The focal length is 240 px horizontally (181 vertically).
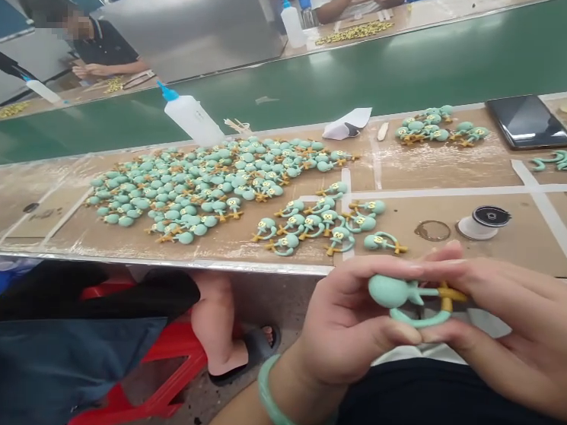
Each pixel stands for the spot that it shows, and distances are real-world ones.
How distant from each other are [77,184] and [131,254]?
43.6cm

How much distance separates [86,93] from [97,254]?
65.17 inches

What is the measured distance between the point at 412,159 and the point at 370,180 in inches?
3.61

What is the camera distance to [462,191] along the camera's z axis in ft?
1.109

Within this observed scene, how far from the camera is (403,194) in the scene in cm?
36.1

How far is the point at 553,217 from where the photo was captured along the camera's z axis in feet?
0.931

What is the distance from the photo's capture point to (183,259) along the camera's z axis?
1.415 feet

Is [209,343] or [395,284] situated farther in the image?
[209,343]

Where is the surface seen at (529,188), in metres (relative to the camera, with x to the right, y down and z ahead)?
(0.337, -0.044, 0.309)

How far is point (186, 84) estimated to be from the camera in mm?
1076

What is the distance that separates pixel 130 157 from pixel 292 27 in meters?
0.896

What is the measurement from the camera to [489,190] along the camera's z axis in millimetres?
326

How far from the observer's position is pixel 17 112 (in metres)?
1.627

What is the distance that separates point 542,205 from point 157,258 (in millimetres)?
587

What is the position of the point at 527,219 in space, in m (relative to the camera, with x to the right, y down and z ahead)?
(0.308, 0.011, 0.291)

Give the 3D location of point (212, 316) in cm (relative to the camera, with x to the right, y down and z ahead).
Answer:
(-19.7, 37.9, 73.7)

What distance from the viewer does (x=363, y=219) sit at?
340 millimetres

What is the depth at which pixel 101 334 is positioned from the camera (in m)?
0.562

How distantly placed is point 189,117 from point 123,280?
34.66 inches
